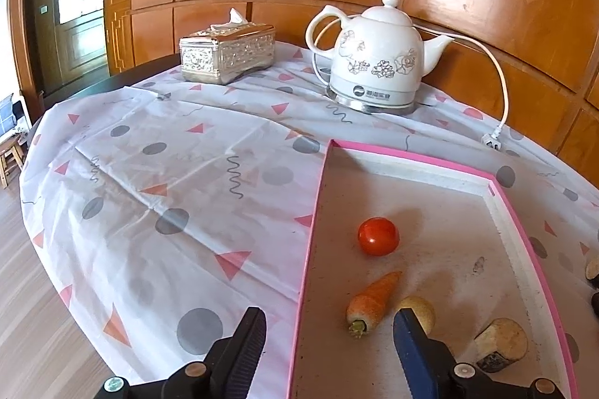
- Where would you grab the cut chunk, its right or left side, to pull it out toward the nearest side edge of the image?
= right
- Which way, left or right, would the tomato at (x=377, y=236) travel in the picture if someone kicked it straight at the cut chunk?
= right
